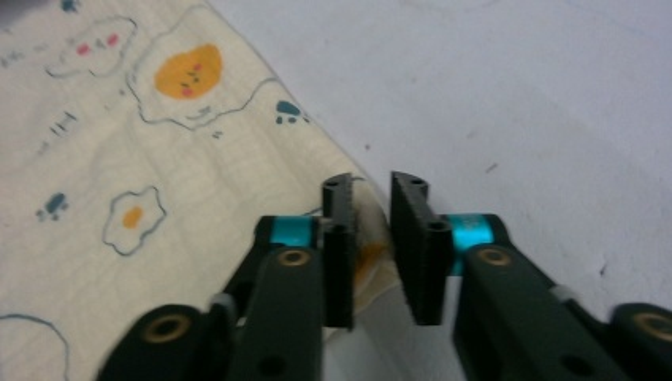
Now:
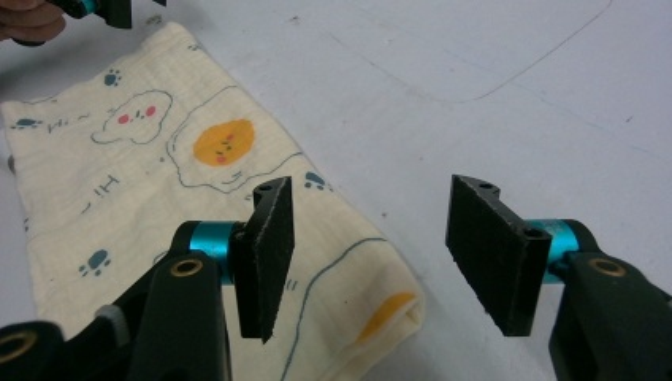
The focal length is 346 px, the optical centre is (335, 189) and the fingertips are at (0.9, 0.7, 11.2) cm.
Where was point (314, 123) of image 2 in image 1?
[292, 43]
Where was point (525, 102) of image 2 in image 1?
[545, 6]
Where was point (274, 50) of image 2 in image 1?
out of view
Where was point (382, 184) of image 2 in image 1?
[366, 113]
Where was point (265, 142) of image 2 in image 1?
[234, 69]
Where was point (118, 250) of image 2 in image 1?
[75, 192]
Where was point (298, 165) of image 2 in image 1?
[270, 95]
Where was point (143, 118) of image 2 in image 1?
[103, 47]
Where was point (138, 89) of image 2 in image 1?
[99, 16]
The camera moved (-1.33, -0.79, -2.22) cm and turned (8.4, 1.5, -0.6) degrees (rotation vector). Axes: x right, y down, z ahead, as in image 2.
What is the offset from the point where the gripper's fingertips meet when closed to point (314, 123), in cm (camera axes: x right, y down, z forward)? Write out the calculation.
Match in image 1: (292, 43)
Lens distortion: small
Without the rotation = (292, 43) rotated by (-8.4, -1.5, 0.6) degrees = (286, 99)
Shift in x = 286 - 314 = -28 px
Pixels from centre = 286 - 335 = -49 px
Depth = (focal length * move right - pixels from centre * move ahead) / shift = (346 * (-1.33) - (-49) * (-2.22)) / (-28) = (-460.18 - 108.78) / (-28) = -568.96 / (-28) = 20.3 cm
Right of the camera = (x - centre x) * depth / focal length = (314 - 335) * 20.3 / 346 = -1.2 cm
Down from the camera = (y - centre y) * depth / focal length = (123 - 189) * 20.3 / 346 = -3.9 cm
From the fingertips = (right, down, depth) - fingertips = (-1.2, -3.9, 20.3) - (0.9, 0.7, 11.2) = (-2.1, -4.6, 9.1) cm
If I closed now, would that point be between the fingertips? no
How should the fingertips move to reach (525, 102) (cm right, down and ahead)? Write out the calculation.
Match in image 1: (545, 6)
Lens distortion: small
Without the rotation = (545, 6) rotated by (-8.4, -1.5, 0.6) degrees = (522, 71)
Shift in y = 71 - 102 = -31 px
Pixels from centre = 71 - 189 = -118 px
Depth = (focal length * move down - pixels from centre * move ahead) / shift = (346 * (-0.79) - (-118) * (-2.22)) / (-31) = (-273.34 - 261.96) / (-31) = -535.3 / (-31) = 17.3 cm
Right of the camera = (x - centre x) * depth / focal length = (525 - 335) * 17.3 / 346 = 9.5 cm
Down from the camera = (y - centre y) * depth / focal length = (102 - 189) * 17.3 / 346 = -4.4 cm
From the fingertips = (right, down, depth) - fingertips = (9.5, -4.4, 17.3) - (0.9, 0.7, 11.2) = (8.6, -5.1, 6.1) cm
If I closed now, would that point be between the fingertips? no
